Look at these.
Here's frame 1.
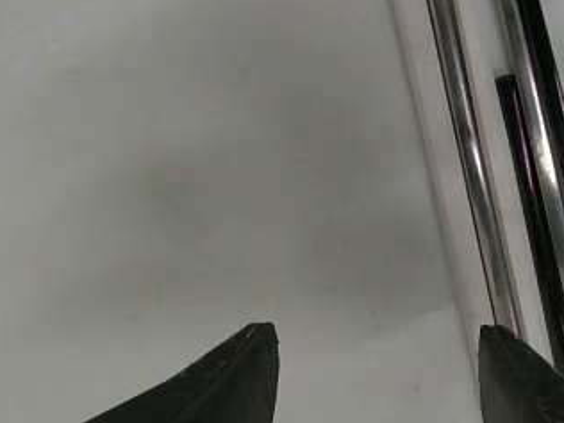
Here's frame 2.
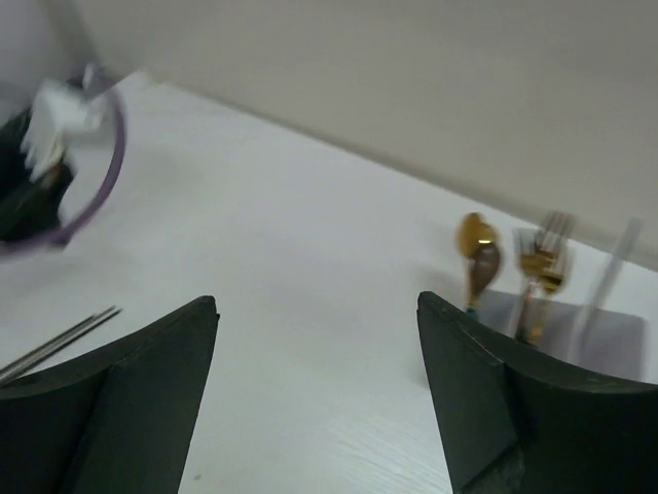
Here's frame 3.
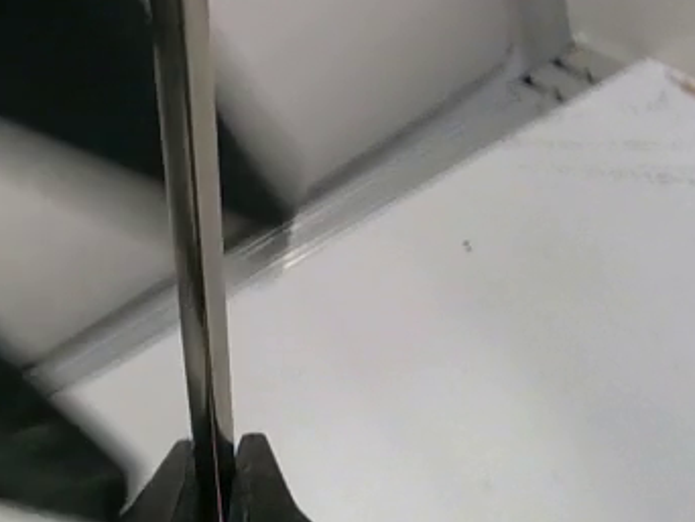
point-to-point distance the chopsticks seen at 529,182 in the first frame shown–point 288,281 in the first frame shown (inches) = 2.4
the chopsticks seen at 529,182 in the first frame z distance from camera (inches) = 5.5
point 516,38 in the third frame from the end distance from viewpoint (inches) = 5.0
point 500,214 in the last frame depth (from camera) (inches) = 22.6
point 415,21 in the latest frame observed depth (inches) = 28.4
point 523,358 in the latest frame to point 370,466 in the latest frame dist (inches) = 4.3
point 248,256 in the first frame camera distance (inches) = 6.6
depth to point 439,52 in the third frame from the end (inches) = 5.3
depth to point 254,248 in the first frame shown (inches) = 6.5
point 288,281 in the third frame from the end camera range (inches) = 6.6
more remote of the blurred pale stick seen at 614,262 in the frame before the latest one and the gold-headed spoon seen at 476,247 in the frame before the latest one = blurred pale stick
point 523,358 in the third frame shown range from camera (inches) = 18.7
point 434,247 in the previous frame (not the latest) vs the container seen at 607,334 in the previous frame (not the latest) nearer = container seen at 607,334 in the previous frame (not the latest)
